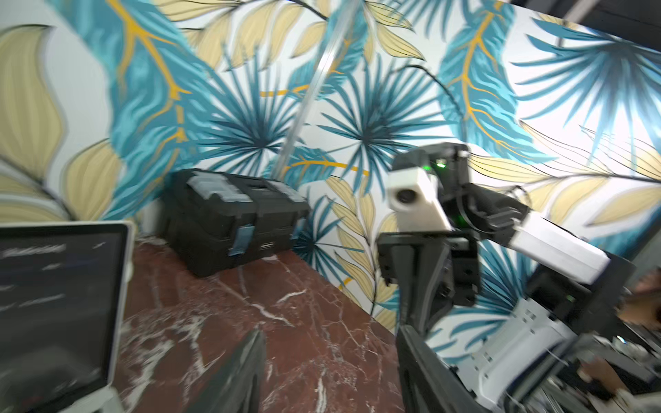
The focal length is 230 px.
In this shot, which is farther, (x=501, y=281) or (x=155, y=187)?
(x=501, y=281)

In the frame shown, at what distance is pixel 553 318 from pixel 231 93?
809 millimetres

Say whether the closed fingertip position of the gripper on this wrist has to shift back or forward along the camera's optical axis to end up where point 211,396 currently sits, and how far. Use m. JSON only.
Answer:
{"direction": "back", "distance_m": 0.035}

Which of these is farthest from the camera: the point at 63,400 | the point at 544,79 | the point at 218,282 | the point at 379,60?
the point at 379,60

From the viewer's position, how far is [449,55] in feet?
2.317

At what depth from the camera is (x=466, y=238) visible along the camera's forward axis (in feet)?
0.742

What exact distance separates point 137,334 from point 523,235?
606 millimetres

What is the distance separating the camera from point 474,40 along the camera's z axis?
2.229ft

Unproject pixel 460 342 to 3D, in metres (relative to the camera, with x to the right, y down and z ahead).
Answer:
(0.421, 0.411, 0.743)

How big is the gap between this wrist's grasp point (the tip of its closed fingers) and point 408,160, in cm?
16.0

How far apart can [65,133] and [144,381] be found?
15.44 inches

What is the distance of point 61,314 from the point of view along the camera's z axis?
244 mm

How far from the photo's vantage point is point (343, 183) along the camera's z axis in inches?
33.54

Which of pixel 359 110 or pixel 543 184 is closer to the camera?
pixel 543 184

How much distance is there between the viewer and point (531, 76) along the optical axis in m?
0.639

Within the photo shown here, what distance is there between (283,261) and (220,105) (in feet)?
1.546

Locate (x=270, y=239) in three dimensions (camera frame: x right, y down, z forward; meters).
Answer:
(-0.174, 0.092, 0.682)

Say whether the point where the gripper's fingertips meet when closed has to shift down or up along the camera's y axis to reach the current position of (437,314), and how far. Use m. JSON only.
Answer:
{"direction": "down", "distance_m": 0.041}

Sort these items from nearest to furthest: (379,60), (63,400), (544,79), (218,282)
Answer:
(63,400)
(218,282)
(544,79)
(379,60)

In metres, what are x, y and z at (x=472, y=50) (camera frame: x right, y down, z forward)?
(0.421, -0.430, 0.684)

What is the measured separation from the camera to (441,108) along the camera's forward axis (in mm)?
723

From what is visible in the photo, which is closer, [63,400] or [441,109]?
[63,400]

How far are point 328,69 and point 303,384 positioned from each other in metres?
0.895

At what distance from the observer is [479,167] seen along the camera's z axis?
696 millimetres

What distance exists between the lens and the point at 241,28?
547 millimetres

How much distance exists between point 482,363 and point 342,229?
52.7cm

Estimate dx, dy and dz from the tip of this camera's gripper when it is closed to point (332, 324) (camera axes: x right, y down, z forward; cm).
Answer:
(0.6, 25.5, 53.8)
